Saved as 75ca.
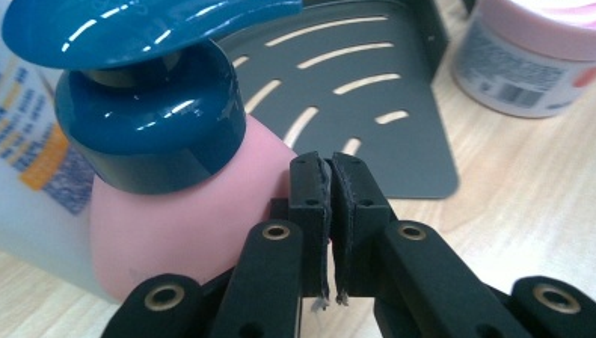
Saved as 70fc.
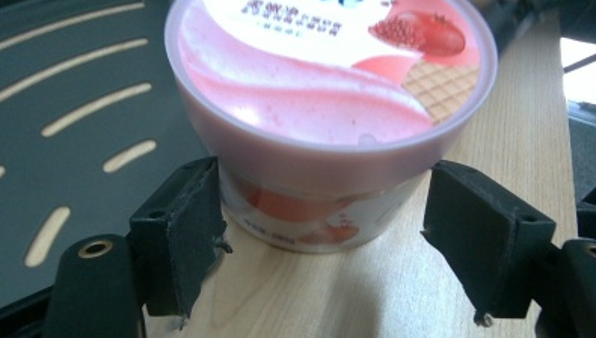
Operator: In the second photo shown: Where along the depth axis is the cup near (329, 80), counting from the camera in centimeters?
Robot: Approximately 7.7 centimetres
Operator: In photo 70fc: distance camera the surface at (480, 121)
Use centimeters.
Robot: Approximately 17.7 centimetres
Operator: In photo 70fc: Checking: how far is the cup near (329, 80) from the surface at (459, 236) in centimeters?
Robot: Approximately 5.2 centimetres
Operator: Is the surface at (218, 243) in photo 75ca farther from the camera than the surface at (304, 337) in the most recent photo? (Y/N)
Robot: N
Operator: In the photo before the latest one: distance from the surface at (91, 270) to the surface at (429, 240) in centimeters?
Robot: Approximately 12.5 centimetres
